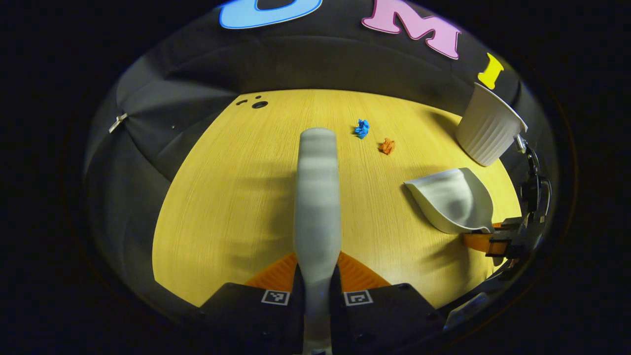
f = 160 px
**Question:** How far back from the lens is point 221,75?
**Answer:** around 0.379 m

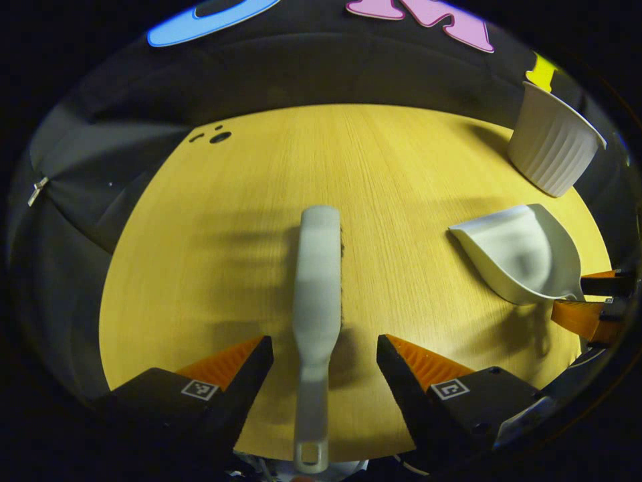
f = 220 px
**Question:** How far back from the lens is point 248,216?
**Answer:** around 0.254 m

